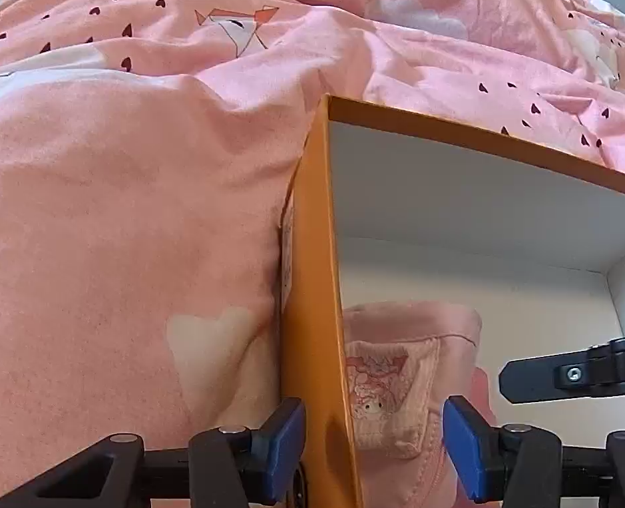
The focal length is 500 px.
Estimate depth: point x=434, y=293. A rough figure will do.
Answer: ~34 cm.
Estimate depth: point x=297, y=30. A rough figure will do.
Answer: ~45 cm.
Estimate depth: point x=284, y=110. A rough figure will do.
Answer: ~35 cm.
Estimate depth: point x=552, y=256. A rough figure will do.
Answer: ~38 cm.
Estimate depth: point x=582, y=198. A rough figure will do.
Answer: ~32 cm.
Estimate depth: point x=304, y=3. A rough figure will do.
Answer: ~56 cm.
